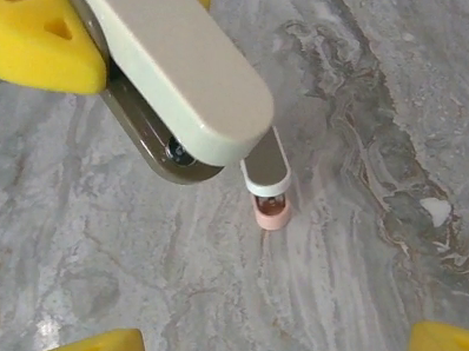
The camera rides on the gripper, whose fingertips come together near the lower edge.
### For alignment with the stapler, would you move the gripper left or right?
left

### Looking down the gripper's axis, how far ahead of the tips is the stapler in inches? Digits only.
1.6

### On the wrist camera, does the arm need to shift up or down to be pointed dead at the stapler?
up

